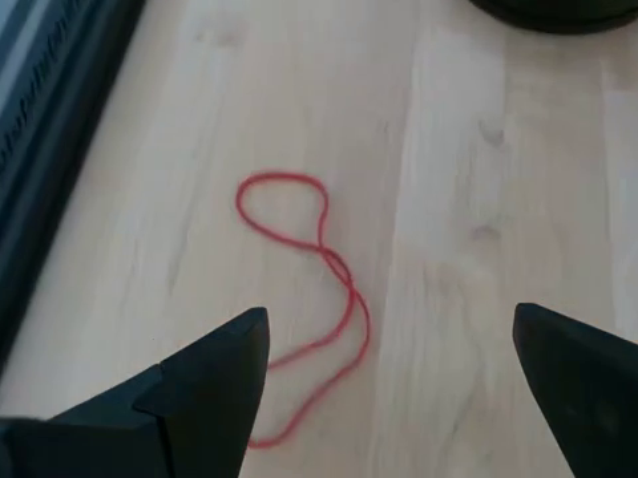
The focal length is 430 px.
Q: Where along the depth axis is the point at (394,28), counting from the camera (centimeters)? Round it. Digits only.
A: 23
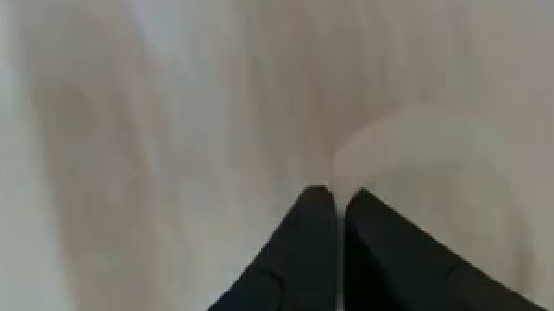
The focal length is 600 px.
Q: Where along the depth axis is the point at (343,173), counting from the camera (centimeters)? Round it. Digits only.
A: 13
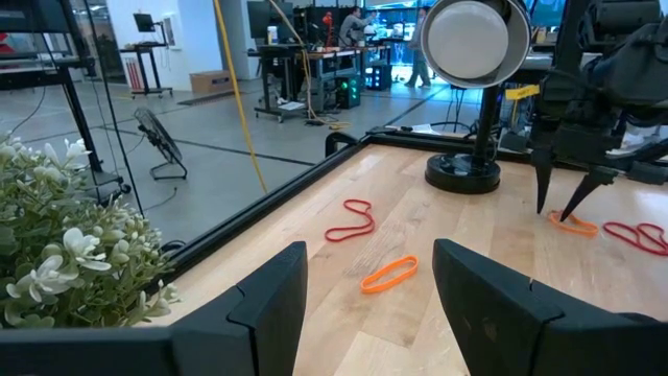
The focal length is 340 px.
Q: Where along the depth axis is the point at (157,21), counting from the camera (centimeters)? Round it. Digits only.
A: 528
